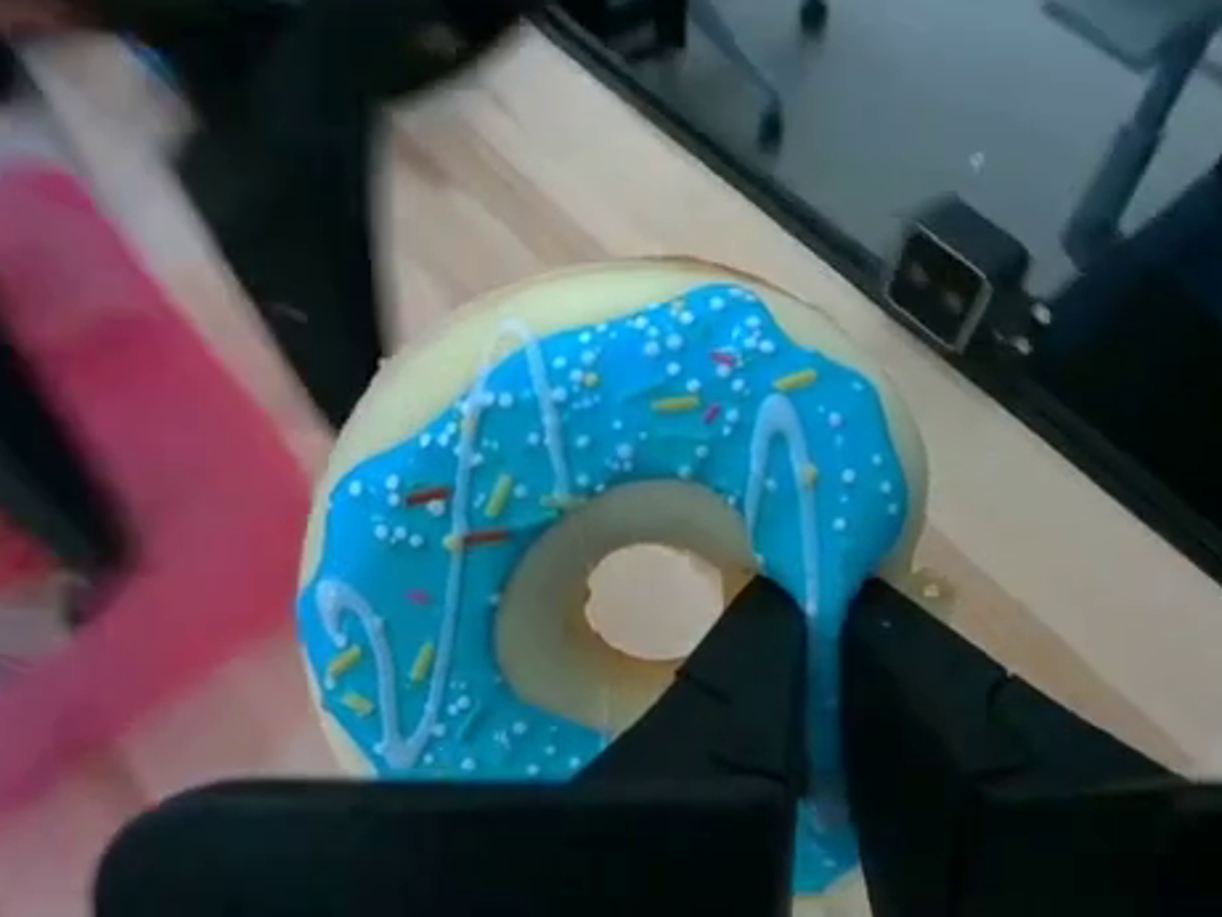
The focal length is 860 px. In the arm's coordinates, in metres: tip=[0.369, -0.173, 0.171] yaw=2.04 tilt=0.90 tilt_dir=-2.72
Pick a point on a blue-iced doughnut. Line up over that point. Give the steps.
Blue-iced doughnut: pixel (597, 544)
Spot straight below the gripper: (818, 597)
Gap right in the image ≈ -0.027 m
Gap up in the image ≈ 0.002 m
Image right, in the arm's axes = (cos(yaw), sin(yaw)) = (cos(2.04), sin(2.04)) = (-0.452, 0.892)
Image up, in the arm's axes = (-sin(yaw), cos(yaw)) = (-0.892, -0.452)
Move = gap right × image right + gap up × image up = -0.027 × (-0.452, 0.892) + 0.002 × (-0.892, -0.452) = (0.010, -0.025) m
Goal = tip + move = (0.369, -0.173) + (0.010, -0.025) = (0.379, -0.198) m
Length of the move = √(0.010² + (-0.025)²) = 0.027 m
Lined up before moving (within 0.02 m)? 0.027 ≥ 0.02, so no
